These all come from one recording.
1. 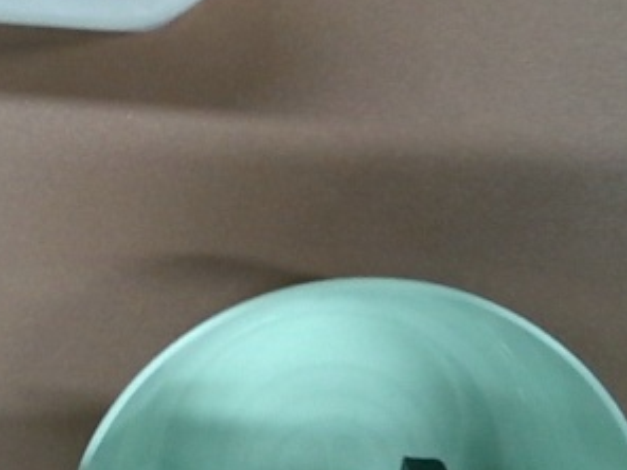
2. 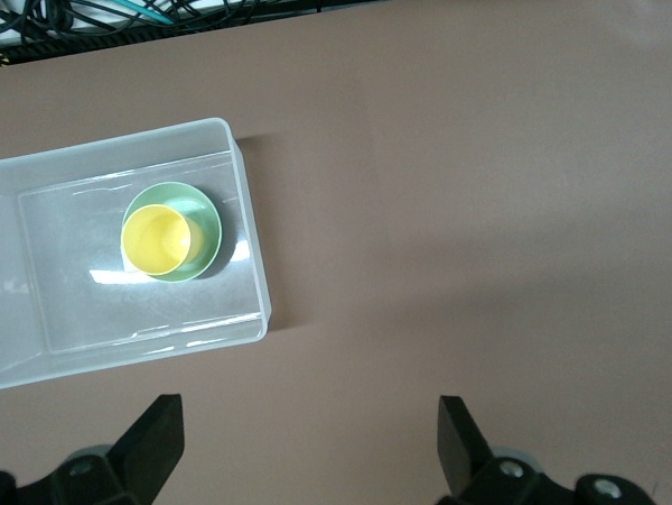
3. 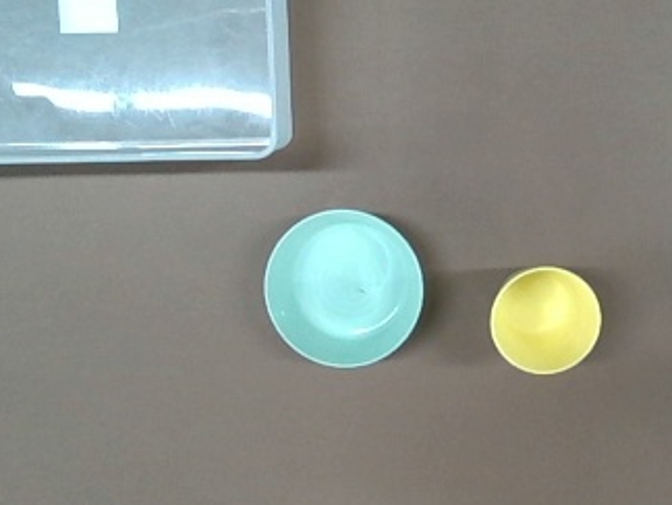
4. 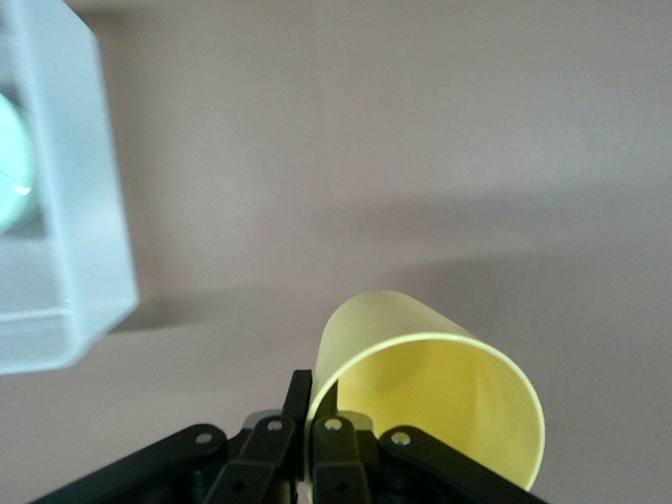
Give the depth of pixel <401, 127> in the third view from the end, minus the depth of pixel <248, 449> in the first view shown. 35.3cm.
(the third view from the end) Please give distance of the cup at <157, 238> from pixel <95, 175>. 12.0cm.
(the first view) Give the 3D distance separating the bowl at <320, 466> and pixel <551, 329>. 6.7cm.
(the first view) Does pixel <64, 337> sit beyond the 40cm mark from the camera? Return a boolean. False
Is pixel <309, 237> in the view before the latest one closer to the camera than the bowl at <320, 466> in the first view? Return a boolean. False
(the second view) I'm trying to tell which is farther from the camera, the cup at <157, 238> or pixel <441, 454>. The cup at <157, 238>.
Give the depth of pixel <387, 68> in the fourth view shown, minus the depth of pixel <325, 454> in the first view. 10.7cm.
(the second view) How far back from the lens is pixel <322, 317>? 55.9cm.
